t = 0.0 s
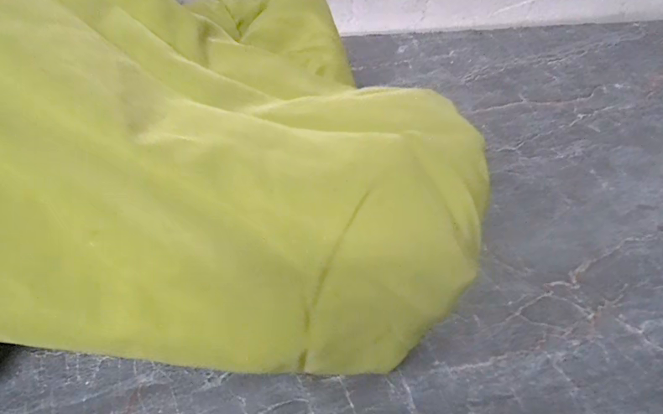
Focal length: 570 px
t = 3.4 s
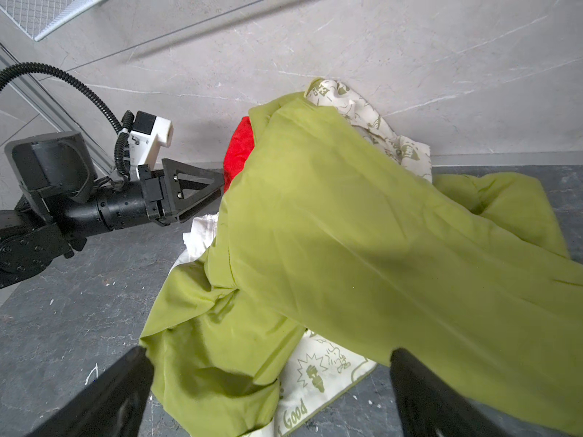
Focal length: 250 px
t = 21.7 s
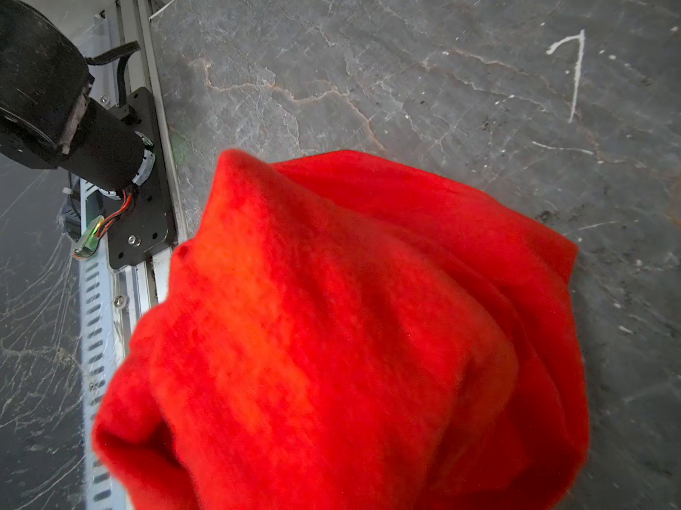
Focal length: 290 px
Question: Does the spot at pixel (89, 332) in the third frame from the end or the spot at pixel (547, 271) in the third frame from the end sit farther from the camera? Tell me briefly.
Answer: The spot at pixel (547, 271) in the third frame from the end lies farther out.

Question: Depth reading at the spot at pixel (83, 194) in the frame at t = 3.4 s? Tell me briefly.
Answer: The spot at pixel (83, 194) in the frame at t = 3.4 s sits about 26.6 centimeters away.

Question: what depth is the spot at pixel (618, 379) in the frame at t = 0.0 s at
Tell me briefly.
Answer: 20.2 centimeters, roughly.

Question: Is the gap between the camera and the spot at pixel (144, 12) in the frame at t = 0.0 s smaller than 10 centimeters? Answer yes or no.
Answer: No.

